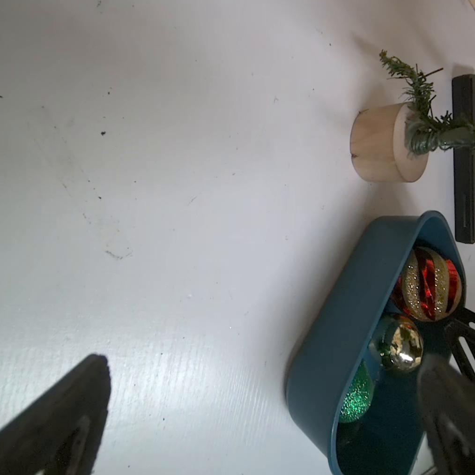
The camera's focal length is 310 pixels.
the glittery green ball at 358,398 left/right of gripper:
right
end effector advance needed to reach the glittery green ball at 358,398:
4.2 in
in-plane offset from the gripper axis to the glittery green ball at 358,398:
3.2 in right, then 7.3 in down
